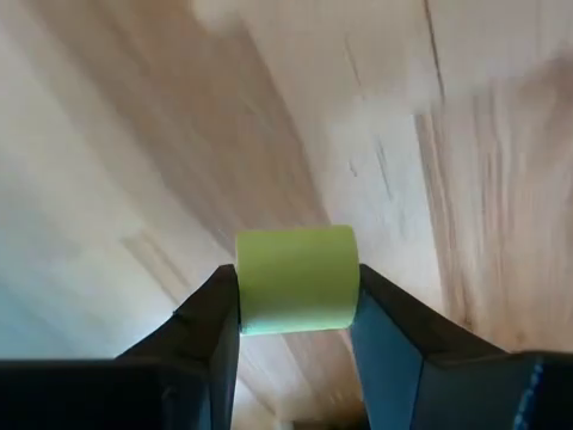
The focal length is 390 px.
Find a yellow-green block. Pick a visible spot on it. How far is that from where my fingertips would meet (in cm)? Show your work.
Where the fingertips would meet: at (295, 286), depth ≈ 11.0 cm
Yellow-green block: at (297, 268), depth ≈ 9.3 cm
Forward = object depth - fingertip depth = 9.3 - 11.0 = -1.7 cm
Right of the fingertips ≈ -0.1 cm
Down from the fingertips ≈ -0.7 cm
Straight-line distance = sqrt(forward^2 + right^2 + down^2) = sqrt((-1.7)^2 + (-0.1)^2 + (-0.7)^2) = 1.8 cm
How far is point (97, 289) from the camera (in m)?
0.147
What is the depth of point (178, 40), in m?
0.094
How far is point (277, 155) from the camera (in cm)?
11.4
